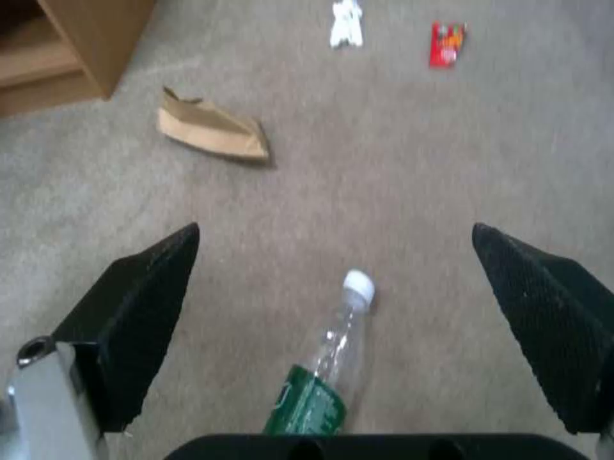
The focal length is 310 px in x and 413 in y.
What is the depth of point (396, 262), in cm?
33.4
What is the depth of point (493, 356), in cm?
27.9
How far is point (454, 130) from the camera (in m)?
0.401
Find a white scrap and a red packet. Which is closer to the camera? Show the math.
White scrap: pixel (346, 22), depth ≈ 57.3 cm
Red packet: pixel (446, 45), depth ≈ 48.0 cm
Depths: 48.0 < 57.3
Closer: red packet
